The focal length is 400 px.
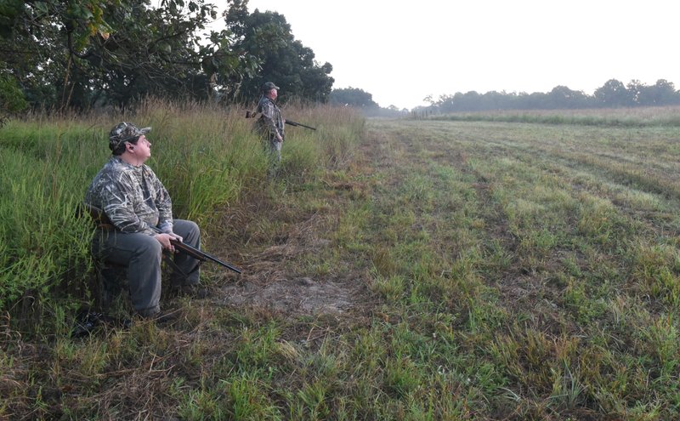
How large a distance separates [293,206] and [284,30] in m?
2.17

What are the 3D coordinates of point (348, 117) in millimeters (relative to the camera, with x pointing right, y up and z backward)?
(343, 3563, -15203)

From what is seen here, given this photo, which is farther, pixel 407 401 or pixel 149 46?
pixel 149 46

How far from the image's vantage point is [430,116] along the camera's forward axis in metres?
44.2

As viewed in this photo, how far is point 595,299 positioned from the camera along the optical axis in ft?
9.27

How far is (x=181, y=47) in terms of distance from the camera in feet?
14.6

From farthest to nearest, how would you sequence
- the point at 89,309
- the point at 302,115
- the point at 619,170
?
the point at 302,115
the point at 619,170
the point at 89,309

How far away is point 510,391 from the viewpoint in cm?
202

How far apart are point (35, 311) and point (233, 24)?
54.9 ft

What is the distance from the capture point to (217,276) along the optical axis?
3291mm

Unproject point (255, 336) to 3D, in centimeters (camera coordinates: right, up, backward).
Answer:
(-53, -79, -247)

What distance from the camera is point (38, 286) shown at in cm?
233

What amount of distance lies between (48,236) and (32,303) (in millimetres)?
392

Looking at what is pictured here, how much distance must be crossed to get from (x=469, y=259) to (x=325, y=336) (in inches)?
65.1

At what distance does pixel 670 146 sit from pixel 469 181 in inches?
253

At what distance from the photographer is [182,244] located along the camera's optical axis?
2816 mm

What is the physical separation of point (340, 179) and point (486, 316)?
4.46m

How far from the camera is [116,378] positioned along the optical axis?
208 cm

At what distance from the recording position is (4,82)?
214 inches

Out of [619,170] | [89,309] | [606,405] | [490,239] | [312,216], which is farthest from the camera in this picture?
[619,170]

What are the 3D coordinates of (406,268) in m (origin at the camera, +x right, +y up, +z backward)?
(0.58, -0.50, -3.42)

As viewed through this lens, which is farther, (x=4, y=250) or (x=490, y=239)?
(x=490, y=239)

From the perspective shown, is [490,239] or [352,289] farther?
[490,239]
